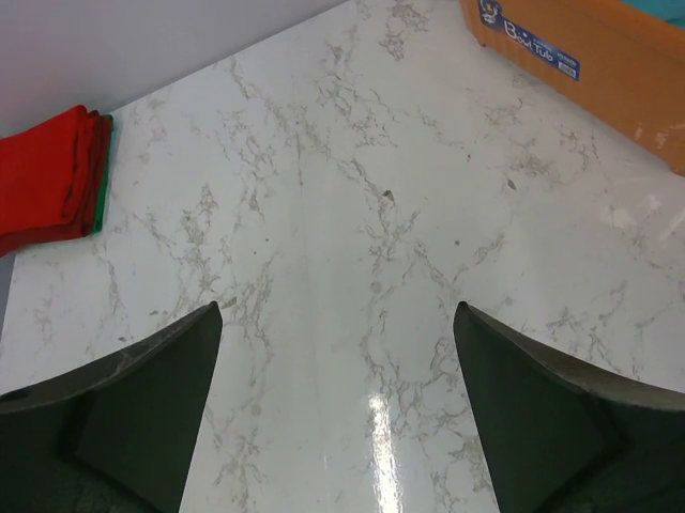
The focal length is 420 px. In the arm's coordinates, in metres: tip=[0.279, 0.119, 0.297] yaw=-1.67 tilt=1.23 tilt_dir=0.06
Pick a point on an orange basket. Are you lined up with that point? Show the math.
Orange basket: pixel (610, 56)
Where the gripper would land, going straight down: (462, 367)
Offset right in the picture ~ 0.146 m
Offset up in the picture ~ 0.207 m
Picture right, in the arm's axes = (cos(yaw), sin(yaw)) = (cos(-1.67), sin(-1.67)) = (-0.099, -0.995)
Picture up, in the arm's axes = (-sin(yaw), cos(yaw)) = (0.995, -0.099)
Move = offset right * picture right + offset up * picture up = 0.146 * (-0.099, -0.995) + 0.207 * (0.995, -0.099) = (0.192, -0.166) m
New position = tip + move = (0.279, 0.119) + (0.192, -0.166) = (0.471, -0.047) m
Length of the move = sqrt(0.192**2 + (-0.166)**2) = 0.254 m
Lined up (within 0.02 m)? 0.254 >= 0.02, so no
